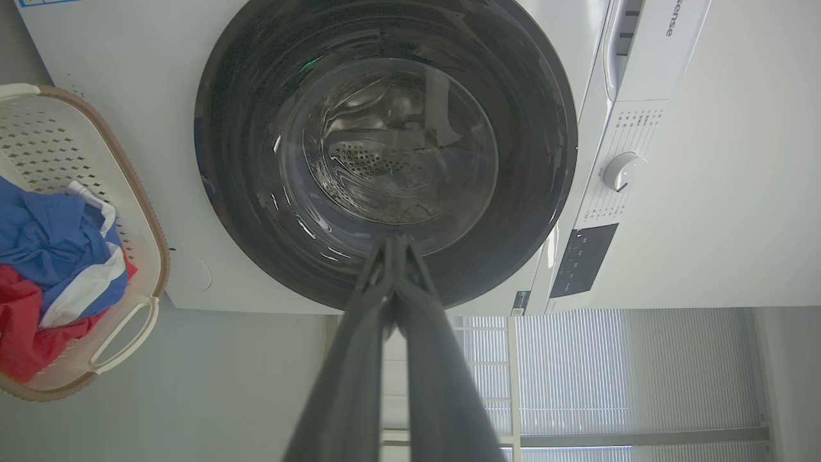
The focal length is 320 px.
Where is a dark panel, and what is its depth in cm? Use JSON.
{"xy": [582, 259], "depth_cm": 53.8}
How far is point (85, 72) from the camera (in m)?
0.38
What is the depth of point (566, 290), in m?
0.57
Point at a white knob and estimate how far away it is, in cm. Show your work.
Position in the image: (620, 171)
Edge pixels: (614, 189), (635, 153)
Size in pixels = sqrt((635 - 614)**2 + (189 - 153)**2) = 42 px
Actual size ~ 5.6 cm
Depth = focal length * actual size / size in pixels = 320 * 5.6 / 42 = 42.7 cm
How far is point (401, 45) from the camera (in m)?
0.36
